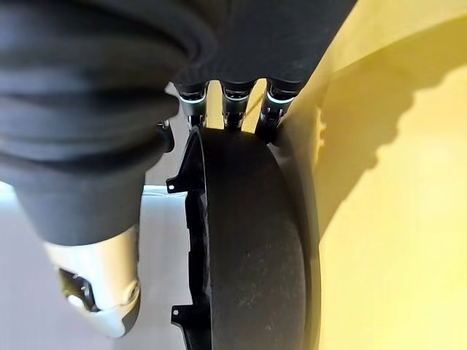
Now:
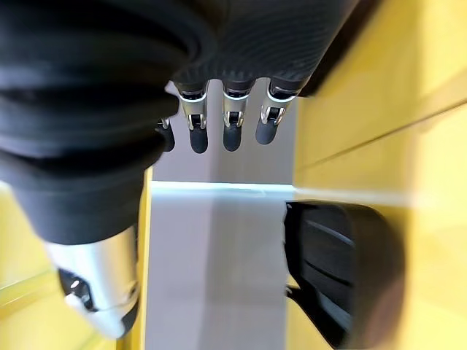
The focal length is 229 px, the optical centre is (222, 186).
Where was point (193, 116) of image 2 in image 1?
on the gripper
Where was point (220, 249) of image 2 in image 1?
hidden
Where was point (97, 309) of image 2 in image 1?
on the gripper
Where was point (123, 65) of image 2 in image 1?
on the gripper
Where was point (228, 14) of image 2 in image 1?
on the gripper
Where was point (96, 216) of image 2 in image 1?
on the gripper
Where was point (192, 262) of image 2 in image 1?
hidden
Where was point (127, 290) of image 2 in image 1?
on the gripper
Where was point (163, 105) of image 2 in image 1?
on the gripper
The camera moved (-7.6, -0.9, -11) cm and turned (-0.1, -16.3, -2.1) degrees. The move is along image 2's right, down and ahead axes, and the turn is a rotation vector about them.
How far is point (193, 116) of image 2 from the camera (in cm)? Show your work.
Same point in image 1: it moves with the camera, so can't triangulate
Depth: about 18.5 cm
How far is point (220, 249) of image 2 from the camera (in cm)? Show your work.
Same point in image 1: hidden, so can't triangulate
Depth: about 83.8 cm
